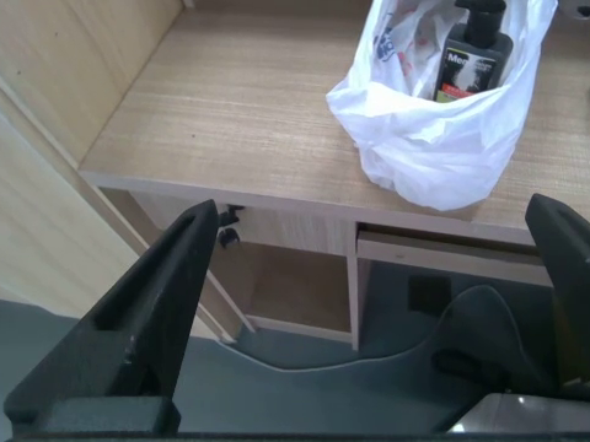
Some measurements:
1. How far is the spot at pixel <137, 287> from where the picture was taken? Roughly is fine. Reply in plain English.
Depth: 4 inches.
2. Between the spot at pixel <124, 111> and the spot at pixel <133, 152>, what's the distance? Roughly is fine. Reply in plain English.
They're about 3 inches apart.
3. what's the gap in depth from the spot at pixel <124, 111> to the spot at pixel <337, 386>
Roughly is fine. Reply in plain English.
The spot at pixel <337, 386> sits 16 inches further back.
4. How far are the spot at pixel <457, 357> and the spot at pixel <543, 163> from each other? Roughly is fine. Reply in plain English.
It comes to 25 inches.
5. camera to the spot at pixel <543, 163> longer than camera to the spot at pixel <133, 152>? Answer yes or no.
No.
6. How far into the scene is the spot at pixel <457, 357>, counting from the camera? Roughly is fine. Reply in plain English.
Depth: 35 inches.
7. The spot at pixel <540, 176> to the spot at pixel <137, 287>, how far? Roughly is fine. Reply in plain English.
That's roughly 16 inches.
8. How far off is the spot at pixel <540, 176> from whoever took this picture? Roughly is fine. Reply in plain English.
Roughly 15 inches.
